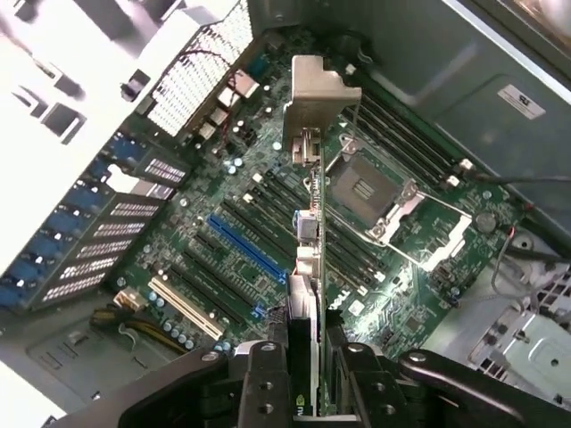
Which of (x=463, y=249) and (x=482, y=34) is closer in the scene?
(x=482, y=34)

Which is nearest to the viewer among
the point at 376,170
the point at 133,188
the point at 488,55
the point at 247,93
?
the point at 488,55

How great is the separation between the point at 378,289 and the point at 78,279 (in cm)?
26.6

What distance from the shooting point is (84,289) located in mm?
309

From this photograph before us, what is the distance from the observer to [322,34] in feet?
1.104

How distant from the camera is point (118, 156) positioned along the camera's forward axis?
0.232 metres

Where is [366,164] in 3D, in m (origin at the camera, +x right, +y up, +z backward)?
(0.079, 0.052, -0.341)

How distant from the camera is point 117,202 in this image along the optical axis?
24.9cm

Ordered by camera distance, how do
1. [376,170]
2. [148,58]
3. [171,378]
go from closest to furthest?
[171,378], [148,58], [376,170]

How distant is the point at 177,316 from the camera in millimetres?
341

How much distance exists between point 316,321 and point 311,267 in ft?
0.080

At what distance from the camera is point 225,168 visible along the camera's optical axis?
344mm

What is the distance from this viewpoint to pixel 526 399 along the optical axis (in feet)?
0.262

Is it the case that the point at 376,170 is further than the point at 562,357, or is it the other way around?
the point at 376,170

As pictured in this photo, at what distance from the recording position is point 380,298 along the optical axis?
342mm

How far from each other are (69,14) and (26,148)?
0.476ft

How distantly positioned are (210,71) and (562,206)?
1.061ft

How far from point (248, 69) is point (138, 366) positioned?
0.914 ft

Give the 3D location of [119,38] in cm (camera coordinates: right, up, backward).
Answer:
(-17.1, 18.5, -35.9)

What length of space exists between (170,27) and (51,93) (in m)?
0.238

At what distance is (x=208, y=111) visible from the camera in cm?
32.5

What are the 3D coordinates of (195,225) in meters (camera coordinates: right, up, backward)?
(-0.086, -0.007, -0.342)

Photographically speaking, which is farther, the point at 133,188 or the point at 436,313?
the point at 436,313
